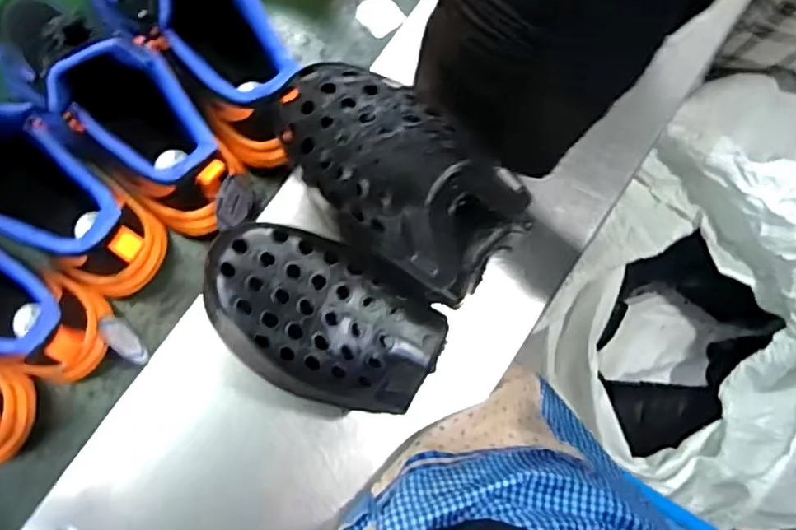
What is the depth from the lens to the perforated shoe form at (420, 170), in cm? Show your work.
Edge pixels: (283, 94), (485, 269)
Real size across the line of sight ~ 13.6 cm
Size in the image = sqrt((485 - 283)**2 + (269 - 94)**2) = 267 px
Focal length ~ 610 px
Distance = focal length * real size / size in the image = 610 * 13.6 / 267 = 31.1 cm
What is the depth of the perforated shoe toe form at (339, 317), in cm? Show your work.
Edge pixels: (210, 247), (424, 382)
Real size across the line of sight ~ 14.8 cm
Size in the image = sqrt((424 - 210)**2 + (382 - 247)**2) = 253 px
Distance = focal length * real size / size in the image = 610 * 14.8 / 253 = 35.7 cm
